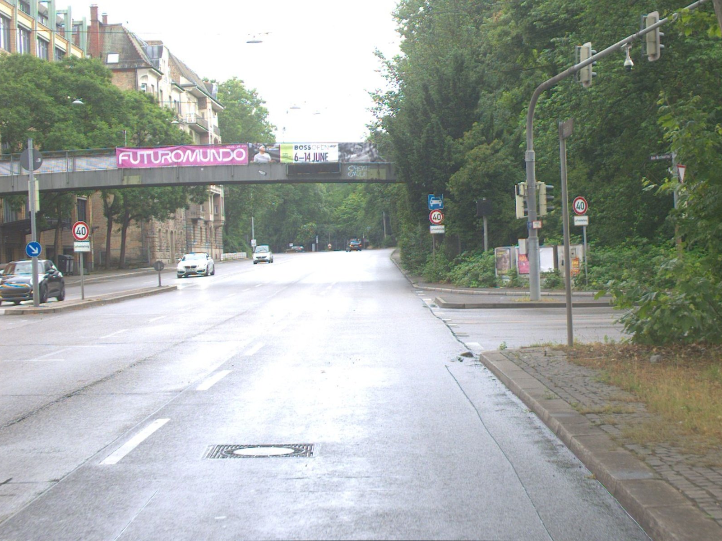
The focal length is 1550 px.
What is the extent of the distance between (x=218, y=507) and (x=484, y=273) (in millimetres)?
45423

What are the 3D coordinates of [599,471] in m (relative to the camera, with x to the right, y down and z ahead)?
(1.59, 1.34, 10.36)

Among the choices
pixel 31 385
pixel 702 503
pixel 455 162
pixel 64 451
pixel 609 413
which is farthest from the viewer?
pixel 455 162

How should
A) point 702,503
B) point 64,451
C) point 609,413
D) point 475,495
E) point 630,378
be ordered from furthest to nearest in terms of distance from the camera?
point 630,378 > point 609,413 > point 64,451 > point 475,495 > point 702,503

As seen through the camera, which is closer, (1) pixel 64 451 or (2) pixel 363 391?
(1) pixel 64 451

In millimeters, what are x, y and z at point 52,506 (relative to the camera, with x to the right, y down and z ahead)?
(-1854, 1408, 9301)

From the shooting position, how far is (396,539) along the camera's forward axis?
8213 millimetres

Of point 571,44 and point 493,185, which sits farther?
point 571,44

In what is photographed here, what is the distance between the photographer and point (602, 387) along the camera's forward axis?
15.4 metres

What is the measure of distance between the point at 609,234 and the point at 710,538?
158 ft

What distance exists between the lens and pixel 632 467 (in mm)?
9935

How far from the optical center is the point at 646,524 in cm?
835

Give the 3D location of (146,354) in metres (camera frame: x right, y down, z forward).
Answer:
(-3.32, 1.29, 23.95)

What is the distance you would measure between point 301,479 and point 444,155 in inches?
1985

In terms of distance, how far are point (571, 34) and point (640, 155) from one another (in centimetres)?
928

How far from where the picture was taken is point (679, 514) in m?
8.24

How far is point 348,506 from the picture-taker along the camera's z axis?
30.4 ft

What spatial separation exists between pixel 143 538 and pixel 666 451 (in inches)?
153

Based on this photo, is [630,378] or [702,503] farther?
[630,378]

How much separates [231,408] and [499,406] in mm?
2626

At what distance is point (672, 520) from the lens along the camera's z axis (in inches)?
317

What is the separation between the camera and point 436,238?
6773cm

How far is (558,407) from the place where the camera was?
45.3ft
